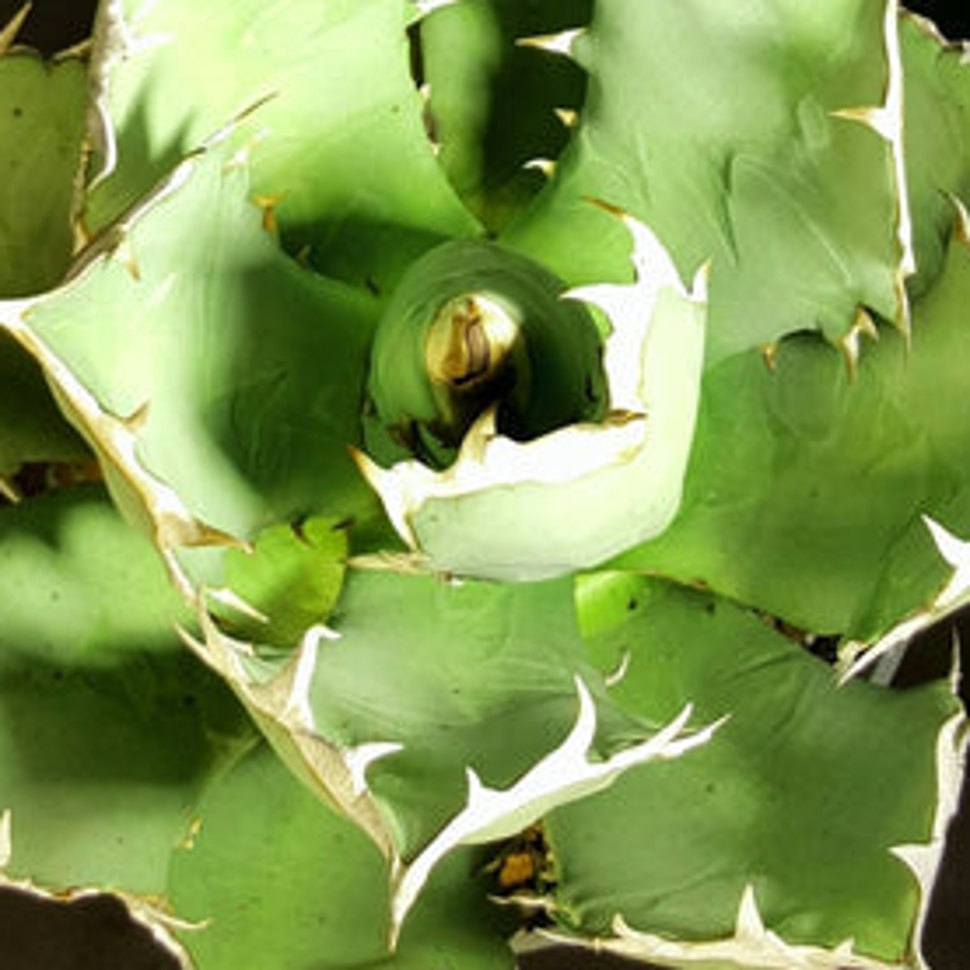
Width-wise, the central rosette bud comes in at 3.5 centimeters.
Measured from the camera, the rosette of leaves is 48.3 centimeters away.
distance from the rosette of leaves near column 460, row 404 to the central rosette bud near column 485, row 351 is roughly 1.2 centimeters
